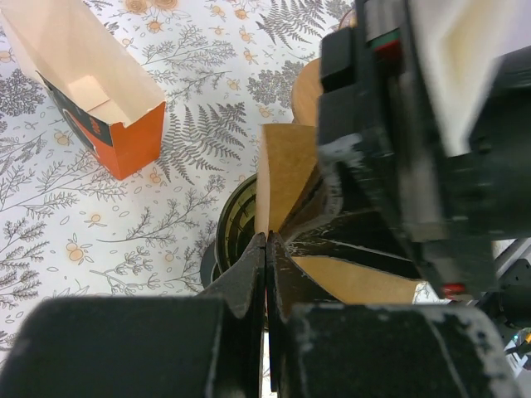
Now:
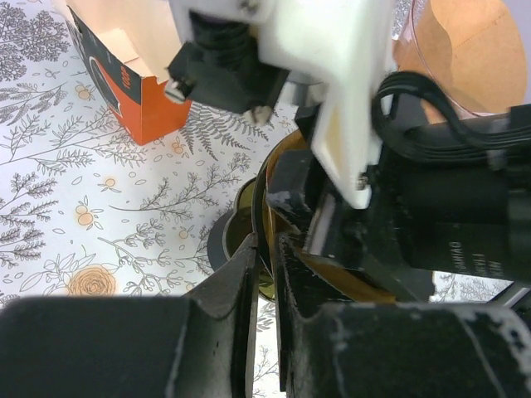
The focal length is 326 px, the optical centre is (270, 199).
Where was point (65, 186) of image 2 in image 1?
[54, 226]
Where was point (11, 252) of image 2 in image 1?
[10, 294]
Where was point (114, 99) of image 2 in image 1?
[89, 142]
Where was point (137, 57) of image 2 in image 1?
[108, 99]
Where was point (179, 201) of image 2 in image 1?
[162, 227]
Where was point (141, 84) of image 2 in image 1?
[109, 130]
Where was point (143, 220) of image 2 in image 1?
[130, 248]
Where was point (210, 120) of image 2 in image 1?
[183, 148]
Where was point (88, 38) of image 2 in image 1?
[58, 95]
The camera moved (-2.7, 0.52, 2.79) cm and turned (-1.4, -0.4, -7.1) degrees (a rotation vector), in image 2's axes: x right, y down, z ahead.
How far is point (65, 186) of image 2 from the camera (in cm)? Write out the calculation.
In image 1: (54, 226)
Lens distortion: small
Without the rotation = (54, 226) rotated by (1.4, 0.4, 7.1) degrees = (56, 191)
Shift in x = 56 - 65 = -9 px, too small to triangulate
Estimated depth ≈ 31.0 cm
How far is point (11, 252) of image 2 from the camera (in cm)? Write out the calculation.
In image 1: (10, 294)
Lens distortion: small
Without the rotation = (10, 294) rotated by (1.4, 0.4, 7.1) degrees = (6, 253)
Shift in x = 6 - 11 = -5 px, too small to triangulate
Estimated depth ≈ 28.3 cm
